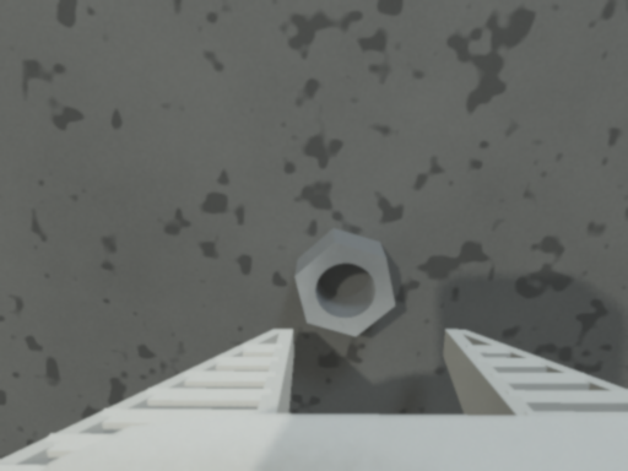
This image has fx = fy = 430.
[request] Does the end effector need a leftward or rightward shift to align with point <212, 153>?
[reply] My answer: left.
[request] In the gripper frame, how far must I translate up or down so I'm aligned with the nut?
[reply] Should be 0.6 cm up.
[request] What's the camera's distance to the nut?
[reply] Somewhere near 9.6 cm.
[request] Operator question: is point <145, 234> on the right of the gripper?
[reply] Nope
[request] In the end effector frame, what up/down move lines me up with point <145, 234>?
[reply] Offset is 2.1 cm up.
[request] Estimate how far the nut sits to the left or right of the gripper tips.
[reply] 0.4 cm left, approximately.
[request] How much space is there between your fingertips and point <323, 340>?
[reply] Approximately 1.5 cm.
